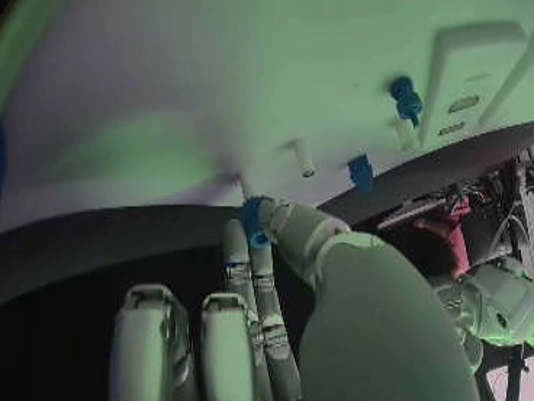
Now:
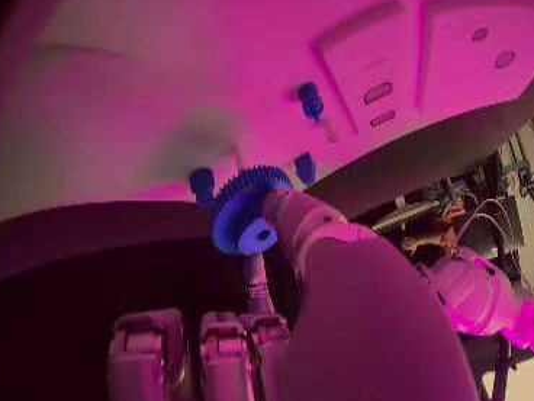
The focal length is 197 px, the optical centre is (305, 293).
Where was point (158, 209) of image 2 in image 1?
[180, 217]
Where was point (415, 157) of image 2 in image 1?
[450, 163]
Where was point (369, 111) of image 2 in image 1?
[445, 120]
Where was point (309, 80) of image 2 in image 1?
[413, 75]
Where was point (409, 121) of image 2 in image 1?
[467, 132]
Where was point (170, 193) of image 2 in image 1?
[199, 196]
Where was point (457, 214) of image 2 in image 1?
[463, 212]
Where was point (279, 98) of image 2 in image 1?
[373, 91]
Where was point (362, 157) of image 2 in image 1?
[408, 163]
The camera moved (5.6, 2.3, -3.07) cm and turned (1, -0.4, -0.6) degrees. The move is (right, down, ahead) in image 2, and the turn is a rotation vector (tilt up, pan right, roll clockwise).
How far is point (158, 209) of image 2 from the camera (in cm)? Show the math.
In image 1: (180, 217)
Lens distortion: too large to triangulate
Depth ≈ 16.4 cm
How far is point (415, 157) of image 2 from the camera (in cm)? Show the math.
In image 1: (450, 163)
Lens distortion: too large to triangulate
Depth ≈ 29.0 cm
